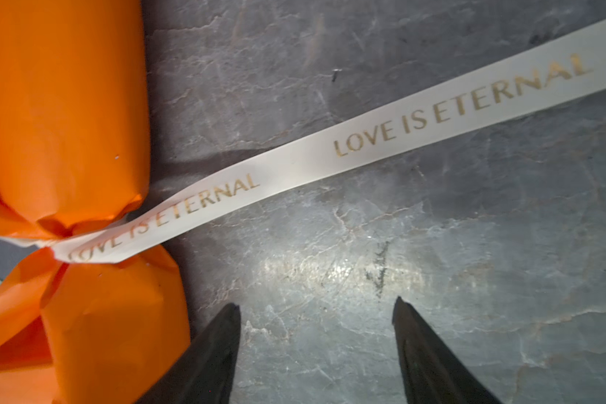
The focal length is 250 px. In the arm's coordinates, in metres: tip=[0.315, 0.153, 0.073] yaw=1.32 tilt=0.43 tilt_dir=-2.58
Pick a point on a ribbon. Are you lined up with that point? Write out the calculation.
Ribbon: at (380, 132)
Going straight down, the gripper lands at: (345, 246)
Offset right in the image: about 0.019 m
Offset up in the image: about 0.065 m
Image right, in the arm's axes = (cos(yaw), sin(yaw)) = (cos(1.32), sin(1.32)) = (0.248, 0.969)
Image up, in the arm's axes = (-sin(yaw), cos(yaw)) = (-0.969, 0.248)
Move = offset right * image right + offset up * image up = 0.019 * (0.248, 0.969) + 0.065 * (-0.969, 0.248) = (-0.058, 0.035) m
Target = tip + move = (0.315, 0.153) + (-0.058, 0.035) = (0.257, 0.188) m
Distance to move = sqrt((-0.058)^2 + 0.035^2) = 0.068 m
Lined up (within 0.02 m)? 0.068 >= 0.02, so no
